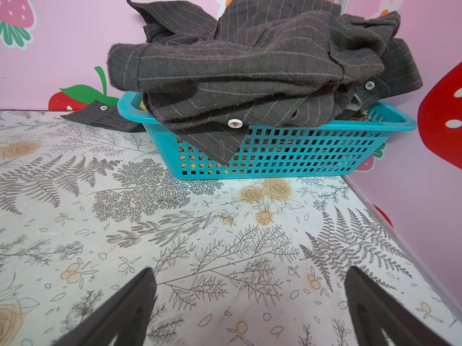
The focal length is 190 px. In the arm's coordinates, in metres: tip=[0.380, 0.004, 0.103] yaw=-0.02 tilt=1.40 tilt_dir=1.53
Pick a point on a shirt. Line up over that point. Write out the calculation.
Shirt: at (246, 68)
Going straight down, the gripper lands at: (234, 342)
Offset right in the image ≈ -0.009 m (measured parallel to the ground, though from here the point appears right of the landing spot)
Offset up in the image ≈ 0.096 m
Image right, in the arm's axes = (cos(yaw), sin(yaw)) = (cos(-0.02), sin(-0.02)) = (1.000, -0.020)
Image up, in the arm's axes = (-sin(yaw), cos(yaw)) = (0.020, 1.000)
Move = offset right × image right + offset up × image up = -0.009 × (1.000, -0.020) + 0.096 × (0.020, 1.000) = (-0.007, 0.096) m
Target = tip + move = (0.380, 0.004) + (-0.007, 0.096) = (0.373, 0.100) m
Distance to move = √((-0.007)² + 0.096²) = 0.096 m
Lined up to begin with (within 0.02 m)? 0.096 ≥ 0.02, so no
